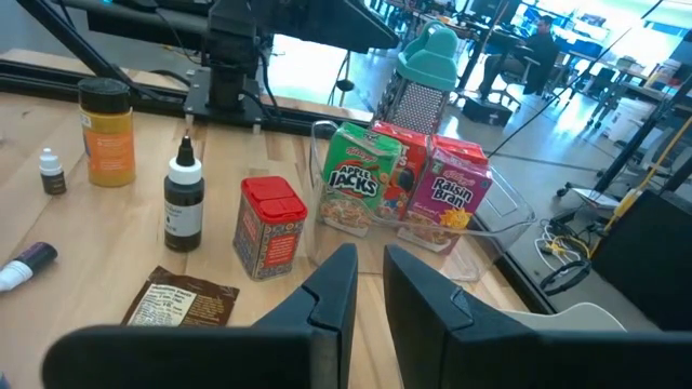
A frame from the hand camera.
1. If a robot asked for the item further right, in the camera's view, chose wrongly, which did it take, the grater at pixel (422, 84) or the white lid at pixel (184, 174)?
the white lid
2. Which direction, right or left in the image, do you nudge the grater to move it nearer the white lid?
left
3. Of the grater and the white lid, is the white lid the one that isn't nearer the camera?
no
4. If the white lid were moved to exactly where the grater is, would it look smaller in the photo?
yes
